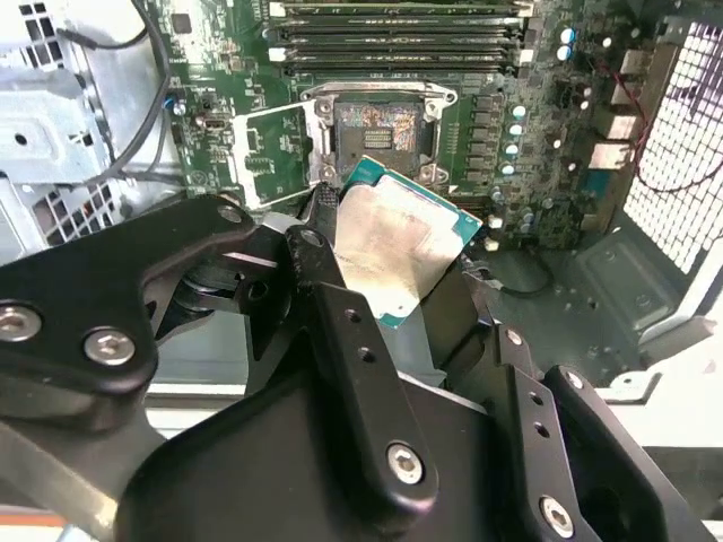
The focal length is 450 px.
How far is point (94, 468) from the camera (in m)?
0.055
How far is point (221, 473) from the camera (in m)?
0.056
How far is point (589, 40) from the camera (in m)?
0.270
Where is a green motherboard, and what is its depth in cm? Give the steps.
Location: (482, 101)
Edges: (173, 124), (620, 124)
Span in pixels = 620 - 173 = 447 px
True span ≈ 29.1 cm
Distance from the camera = focal length × true span / span in pixels = 450 × 29.1 / 447 = 29.3 cm
